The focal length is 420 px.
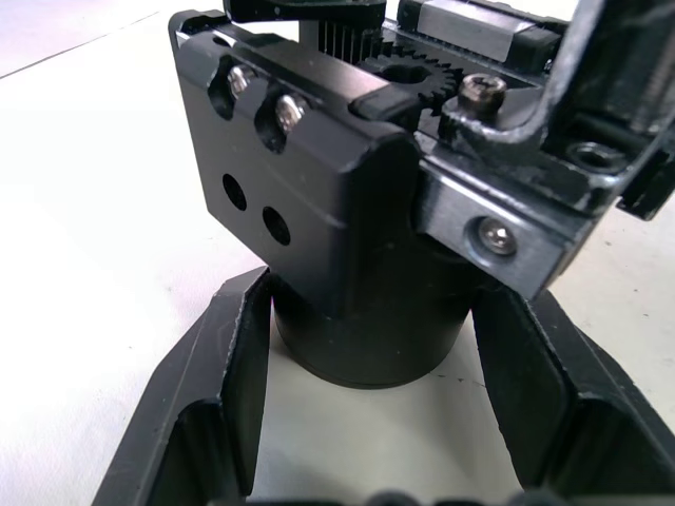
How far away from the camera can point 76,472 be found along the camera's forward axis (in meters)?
0.080

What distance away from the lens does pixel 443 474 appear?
0.083 meters

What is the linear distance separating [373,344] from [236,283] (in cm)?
2.9

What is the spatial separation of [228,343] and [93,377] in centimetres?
4.9

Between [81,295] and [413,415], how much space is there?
0.088 meters

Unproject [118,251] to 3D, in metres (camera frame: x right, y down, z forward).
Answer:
(-0.061, 0.001, 0.119)

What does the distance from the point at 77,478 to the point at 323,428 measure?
0.158 ft

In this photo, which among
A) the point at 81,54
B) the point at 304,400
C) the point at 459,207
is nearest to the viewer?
the point at 459,207

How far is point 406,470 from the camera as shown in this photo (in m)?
0.084

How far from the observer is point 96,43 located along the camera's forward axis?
0.230m

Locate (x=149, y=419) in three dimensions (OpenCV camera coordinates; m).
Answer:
(-0.025, 0.023, 0.057)

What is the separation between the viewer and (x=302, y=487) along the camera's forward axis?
0.081 metres

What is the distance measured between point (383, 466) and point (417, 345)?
26mm

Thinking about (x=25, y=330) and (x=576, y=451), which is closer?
(x=576, y=451)

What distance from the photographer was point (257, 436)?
2.87 inches

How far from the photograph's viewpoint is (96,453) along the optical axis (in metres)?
0.083

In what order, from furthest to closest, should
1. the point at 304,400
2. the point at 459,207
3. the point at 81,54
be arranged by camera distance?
the point at 81,54, the point at 304,400, the point at 459,207

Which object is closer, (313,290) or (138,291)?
(313,290)

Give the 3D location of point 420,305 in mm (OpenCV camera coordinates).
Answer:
(15, 10, 72)

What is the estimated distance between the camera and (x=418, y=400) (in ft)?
0.305

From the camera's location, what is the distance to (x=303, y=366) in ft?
0.311

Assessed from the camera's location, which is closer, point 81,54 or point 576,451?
point 576,451

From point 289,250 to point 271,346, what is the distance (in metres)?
0.043
